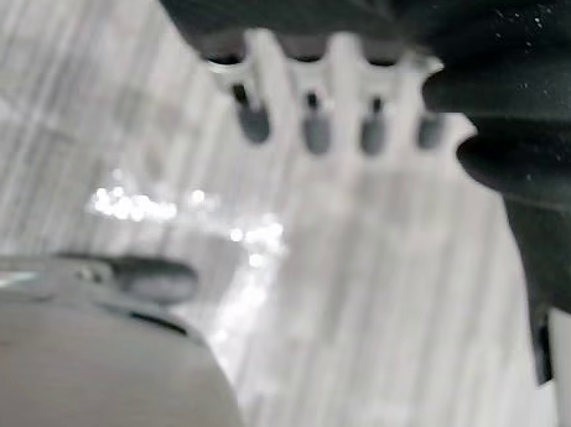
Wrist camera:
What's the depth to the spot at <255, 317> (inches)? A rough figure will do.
Around 22 inches

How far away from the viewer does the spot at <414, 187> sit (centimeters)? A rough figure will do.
Around 61 centimeters

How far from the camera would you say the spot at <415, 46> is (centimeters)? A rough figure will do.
Around 6 centimeters

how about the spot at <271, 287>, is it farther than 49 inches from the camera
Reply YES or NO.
NO

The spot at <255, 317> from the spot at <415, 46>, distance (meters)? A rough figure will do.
Around 0.52 meters

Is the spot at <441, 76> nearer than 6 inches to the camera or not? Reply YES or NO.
YES

